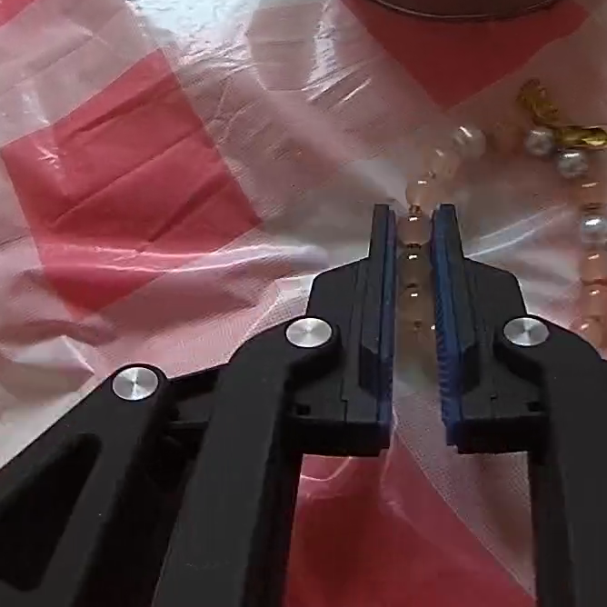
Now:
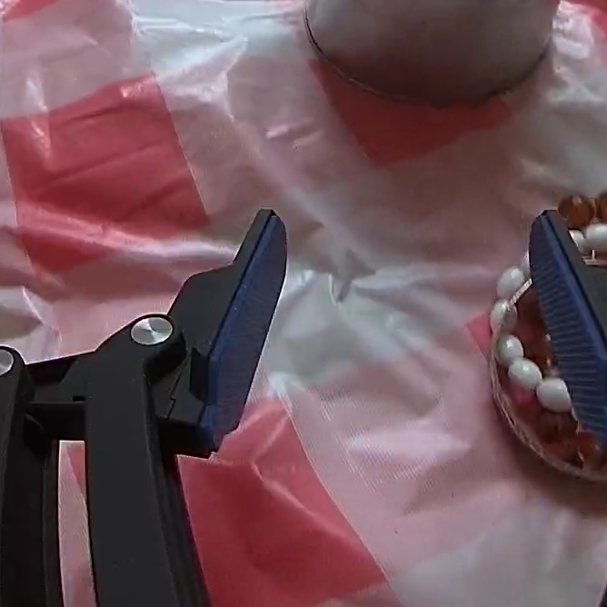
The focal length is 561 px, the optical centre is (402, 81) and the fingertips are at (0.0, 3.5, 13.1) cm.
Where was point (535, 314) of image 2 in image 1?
out of view
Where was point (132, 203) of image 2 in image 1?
[166, 216]
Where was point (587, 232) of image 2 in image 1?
out of view
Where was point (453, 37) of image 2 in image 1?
out of view
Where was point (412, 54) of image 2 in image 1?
out of view
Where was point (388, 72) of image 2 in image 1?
out of view
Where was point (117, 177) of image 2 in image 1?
[143, 188]
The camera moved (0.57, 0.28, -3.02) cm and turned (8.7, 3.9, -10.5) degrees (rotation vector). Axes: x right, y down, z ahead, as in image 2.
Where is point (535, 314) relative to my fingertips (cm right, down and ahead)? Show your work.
Match in image 1: out of view, so can't triangulate
Depth ≈ 14.2 cm
Right of the camera ≈ 3.6 cm
Down from the camera ≈ 6.4 cm
Offset = (right, down, depth) - fingertips = (3.6, 6.4, 14.2) - (0.0, 3.5, 13.1) = (3.6, 2.9, 1.1) cm
Between the fingers? no
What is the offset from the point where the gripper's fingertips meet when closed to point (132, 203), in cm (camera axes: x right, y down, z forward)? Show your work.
Match in image 1: (166, 216)
Lens distortion: too large to triangulate
Depth ≈ 14.4 cm
Right of the camera ≈ -7.7 cm
Down from the camera ≈ 3.5 cm
Offset = (right, down, depth) - fingertips = (-7.7, 3.5, 14.4) - (0.0, 3.5, 13.1) = (-7.7, 0.0, 1.3) cm
Between the fingers? no
